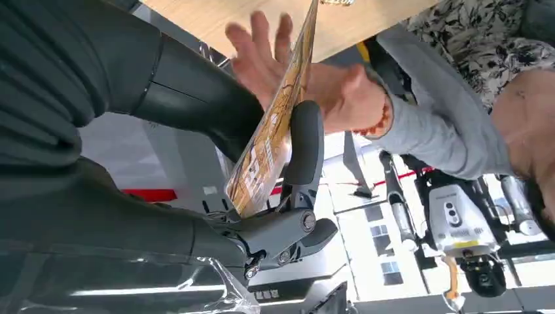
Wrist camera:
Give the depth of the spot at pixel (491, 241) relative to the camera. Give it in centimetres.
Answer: 144.9 cm.
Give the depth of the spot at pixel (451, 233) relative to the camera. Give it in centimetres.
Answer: 151.4 cm.
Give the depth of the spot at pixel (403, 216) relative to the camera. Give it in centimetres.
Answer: 177.3 cm.
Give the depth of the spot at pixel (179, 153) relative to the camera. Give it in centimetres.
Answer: 107.3 cm.
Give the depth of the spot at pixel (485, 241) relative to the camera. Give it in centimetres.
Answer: 145.0 cm.
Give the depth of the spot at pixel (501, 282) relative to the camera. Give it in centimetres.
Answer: 151.6 cm.
